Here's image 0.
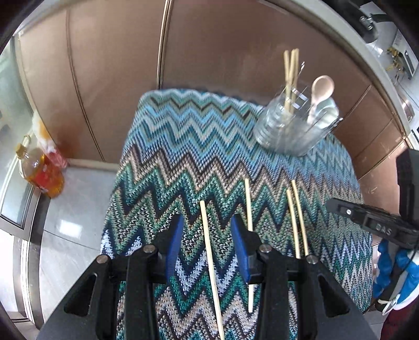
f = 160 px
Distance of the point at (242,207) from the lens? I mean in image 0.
22.2 centimetres.

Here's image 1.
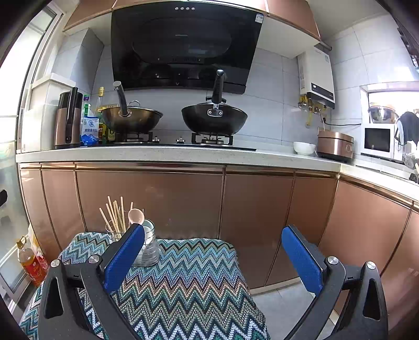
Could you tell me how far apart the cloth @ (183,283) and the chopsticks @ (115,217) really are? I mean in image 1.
27.0 centimetres.

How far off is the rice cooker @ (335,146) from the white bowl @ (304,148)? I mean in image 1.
25.8 centimetres.

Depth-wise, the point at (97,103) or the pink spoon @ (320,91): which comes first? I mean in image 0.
The pink spoon @ (320,91).

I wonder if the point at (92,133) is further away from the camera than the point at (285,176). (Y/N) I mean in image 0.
Y.

